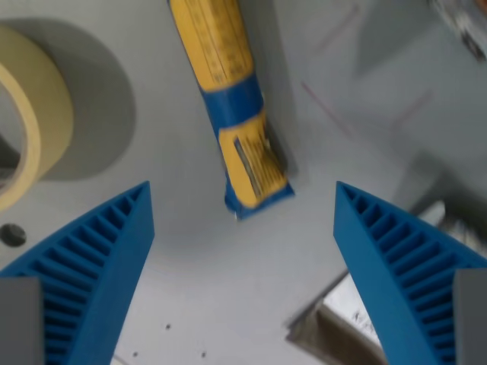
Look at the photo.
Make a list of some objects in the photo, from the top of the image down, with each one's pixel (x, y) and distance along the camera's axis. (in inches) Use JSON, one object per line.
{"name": "yellow and blue tube", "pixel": [213, 34], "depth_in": 8.8}
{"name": "masking tape roll", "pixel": [39, 93], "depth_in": 9.2}

